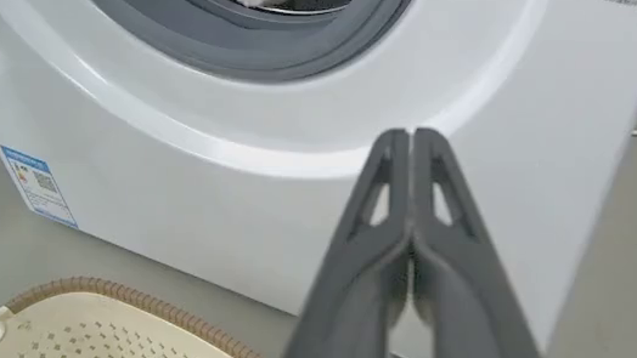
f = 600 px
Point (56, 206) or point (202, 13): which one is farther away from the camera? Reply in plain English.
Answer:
Point (56, 206) lies farther out.
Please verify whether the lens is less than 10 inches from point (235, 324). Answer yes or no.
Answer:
no
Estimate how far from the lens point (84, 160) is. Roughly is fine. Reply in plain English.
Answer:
Point (84, 160) sits about 24 inches away.
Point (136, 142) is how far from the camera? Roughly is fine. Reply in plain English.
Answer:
Its depth is about 22 inches.
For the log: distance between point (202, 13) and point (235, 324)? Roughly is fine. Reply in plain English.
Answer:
Around 13 inches.
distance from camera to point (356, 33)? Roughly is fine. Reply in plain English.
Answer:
Depth: 15 inches.
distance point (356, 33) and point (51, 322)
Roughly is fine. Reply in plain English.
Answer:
Approximately 15 inches.
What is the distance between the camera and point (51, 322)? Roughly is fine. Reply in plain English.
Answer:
Point (51, 322) sits about 22 inches away.
